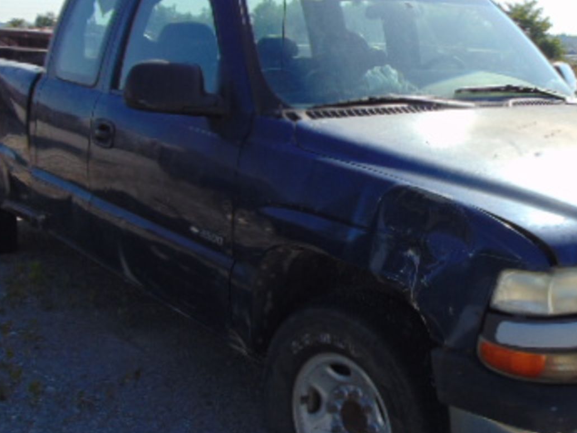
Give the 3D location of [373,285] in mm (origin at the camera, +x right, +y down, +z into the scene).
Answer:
(278, 222, 2737)

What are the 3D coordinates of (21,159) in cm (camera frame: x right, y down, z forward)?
(-149, -32, 498)

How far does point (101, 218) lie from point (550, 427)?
254 centimetres

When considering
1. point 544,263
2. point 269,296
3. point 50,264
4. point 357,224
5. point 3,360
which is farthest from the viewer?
point 50,264

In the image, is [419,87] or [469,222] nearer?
[469,222]

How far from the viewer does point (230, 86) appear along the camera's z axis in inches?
130

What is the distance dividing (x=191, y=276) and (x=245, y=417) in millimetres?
710

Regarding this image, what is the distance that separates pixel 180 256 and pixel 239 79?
769 millimetres

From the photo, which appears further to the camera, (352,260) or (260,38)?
(260,38)

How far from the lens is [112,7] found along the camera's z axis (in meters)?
4.31

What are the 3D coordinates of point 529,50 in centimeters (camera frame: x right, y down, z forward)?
(125, -86, 428)

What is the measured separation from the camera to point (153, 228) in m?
3.70

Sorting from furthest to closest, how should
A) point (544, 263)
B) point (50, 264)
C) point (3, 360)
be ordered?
1. point (50, 264)
2. point (3, 360)
3. point (544, 263)

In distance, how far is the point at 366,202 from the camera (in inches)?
103

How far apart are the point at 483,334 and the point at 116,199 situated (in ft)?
7.17

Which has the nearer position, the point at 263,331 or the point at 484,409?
the point at 484,409

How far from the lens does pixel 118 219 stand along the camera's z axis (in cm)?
395

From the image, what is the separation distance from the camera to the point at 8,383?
4008 mm

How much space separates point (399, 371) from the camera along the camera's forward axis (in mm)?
2494

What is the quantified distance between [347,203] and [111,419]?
163 centimetres

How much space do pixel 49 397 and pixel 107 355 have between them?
1.68 ft

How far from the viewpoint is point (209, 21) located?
11.7 feet

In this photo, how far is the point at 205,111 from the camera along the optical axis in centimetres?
320
